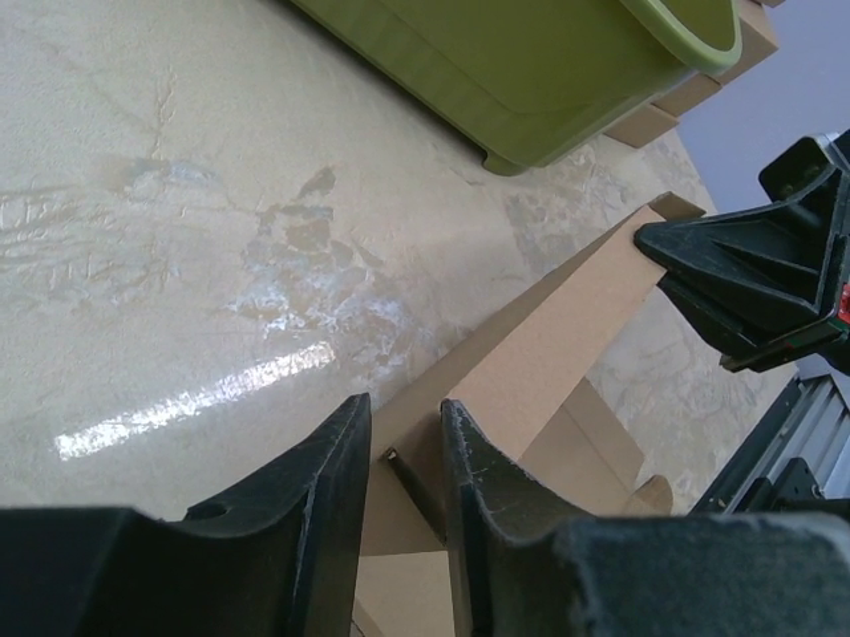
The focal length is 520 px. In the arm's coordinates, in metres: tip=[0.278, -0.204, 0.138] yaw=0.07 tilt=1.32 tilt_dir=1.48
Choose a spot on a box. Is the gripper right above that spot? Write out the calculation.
Box: pixel (526, 361)
Going straight down, the gripper lands at: (404, 408)
Gap right in the image ≈ 0.044 m
Gap up in the image ≈ 0.021 m
Image right, in the arm's axes = (cos(yaw), sin(yaw)) = (cos(0.07), sin(0.07)) = (0.998, 0.070)
Image up, in the arm's axes = (-sin(yaw), cos(yaw)) = (-0.070, 0.998)
Move = gap right × image right + gap up × image up = 0.044 × (0.998, 0.070) + 0.021 × (-0.070, 0.998) = (0.042, 0.024) m
Goal = tip + move = (0.278, -0.204) + (0.042, 0.024) = (0.320, -0.180) m
Length of the move = √(0.042² + 0.024²) = 0.048 m
Lined up (within 0.02 m)? 0.048 ≥ 0.02, so no
